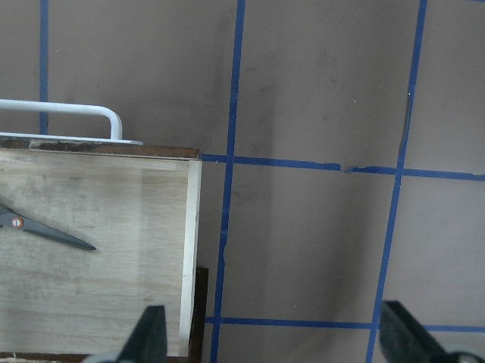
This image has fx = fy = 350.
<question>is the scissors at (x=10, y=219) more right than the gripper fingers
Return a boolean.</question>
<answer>false</answer>
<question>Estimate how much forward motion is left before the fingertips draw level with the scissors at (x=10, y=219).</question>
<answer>18.4 cm</answer>
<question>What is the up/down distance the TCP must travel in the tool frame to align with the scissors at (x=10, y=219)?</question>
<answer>0.2 cm up</answer>
